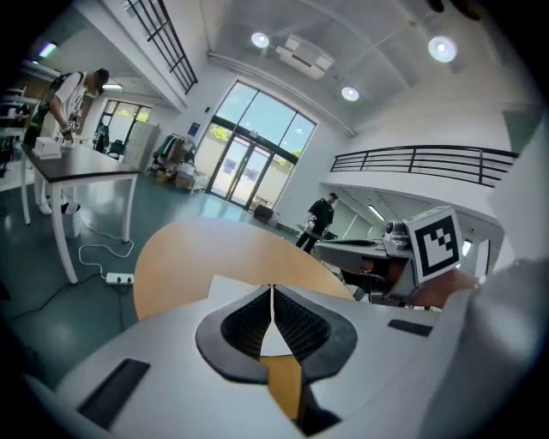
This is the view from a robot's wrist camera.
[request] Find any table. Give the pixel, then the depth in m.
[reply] (x=189, y=253), 0.4 m
